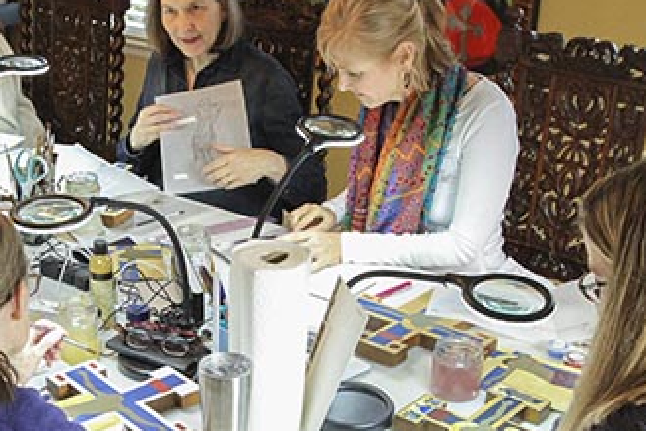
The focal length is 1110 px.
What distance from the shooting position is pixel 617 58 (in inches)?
101

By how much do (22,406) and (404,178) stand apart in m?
1.36

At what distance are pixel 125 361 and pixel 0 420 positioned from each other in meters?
0.61

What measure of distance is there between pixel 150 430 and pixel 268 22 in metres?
1.70

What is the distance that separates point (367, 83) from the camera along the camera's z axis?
237 cm

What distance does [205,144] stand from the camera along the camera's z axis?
2.71 metres

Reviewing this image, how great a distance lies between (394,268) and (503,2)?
1525mm

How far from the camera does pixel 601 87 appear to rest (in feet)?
8.47

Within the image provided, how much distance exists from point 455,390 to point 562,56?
3.68 feet

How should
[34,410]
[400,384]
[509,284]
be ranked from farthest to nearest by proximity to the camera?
[509,284]
[400,384]
[34,410]

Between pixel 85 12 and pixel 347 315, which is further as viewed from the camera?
pixel 85 12

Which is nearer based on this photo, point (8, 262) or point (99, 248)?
point (8, 262)

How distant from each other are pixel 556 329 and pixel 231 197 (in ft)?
3.47

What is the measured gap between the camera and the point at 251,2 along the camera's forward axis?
3122 mm

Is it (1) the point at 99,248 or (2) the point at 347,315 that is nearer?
(2) the point at 347,315

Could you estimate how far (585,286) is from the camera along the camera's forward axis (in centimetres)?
217

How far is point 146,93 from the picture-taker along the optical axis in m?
3.13

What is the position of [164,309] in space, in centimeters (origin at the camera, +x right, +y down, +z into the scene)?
(-28, 17, 195)

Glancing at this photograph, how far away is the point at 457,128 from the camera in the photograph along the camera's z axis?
2.37 meters

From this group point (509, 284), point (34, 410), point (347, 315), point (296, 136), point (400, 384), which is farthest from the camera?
point (296, 136)

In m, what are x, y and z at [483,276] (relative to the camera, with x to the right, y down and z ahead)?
(0.29, 0.12, 2.10)

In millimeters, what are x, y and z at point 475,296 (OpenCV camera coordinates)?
(273, 149, 2061)

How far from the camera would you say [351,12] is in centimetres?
232
